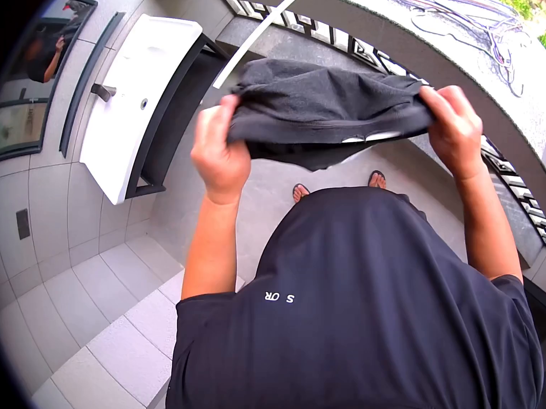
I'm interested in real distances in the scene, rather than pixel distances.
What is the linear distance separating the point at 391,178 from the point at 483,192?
3.461 feet

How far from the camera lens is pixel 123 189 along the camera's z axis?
780 mm

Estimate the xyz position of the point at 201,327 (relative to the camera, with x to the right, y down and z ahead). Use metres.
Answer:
(-0.090, 0.140, 0.219)

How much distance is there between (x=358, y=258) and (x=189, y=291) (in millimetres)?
285

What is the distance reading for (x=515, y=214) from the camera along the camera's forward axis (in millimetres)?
720

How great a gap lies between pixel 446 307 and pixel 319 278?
0.129 m

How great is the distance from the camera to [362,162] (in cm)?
123.1

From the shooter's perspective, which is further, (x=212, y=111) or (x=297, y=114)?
(x=212, y=111)

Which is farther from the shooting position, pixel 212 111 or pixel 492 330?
pixel 212 111

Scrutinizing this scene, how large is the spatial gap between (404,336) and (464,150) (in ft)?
0.788

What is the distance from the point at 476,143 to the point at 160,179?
1248 mm

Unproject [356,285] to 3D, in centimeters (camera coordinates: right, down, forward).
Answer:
(7.8, 7.8, 18.8)

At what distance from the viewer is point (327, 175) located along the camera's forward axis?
1.267m

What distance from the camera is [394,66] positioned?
2.585 feet

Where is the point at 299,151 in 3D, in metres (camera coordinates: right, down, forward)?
(0.033, -0.071, 0.287)

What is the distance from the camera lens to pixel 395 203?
0.266 metres

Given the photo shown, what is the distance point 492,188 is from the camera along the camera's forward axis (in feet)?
0.680

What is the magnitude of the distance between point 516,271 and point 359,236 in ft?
0.972

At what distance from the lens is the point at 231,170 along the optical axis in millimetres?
277

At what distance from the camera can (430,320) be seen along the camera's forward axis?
0.130 meters
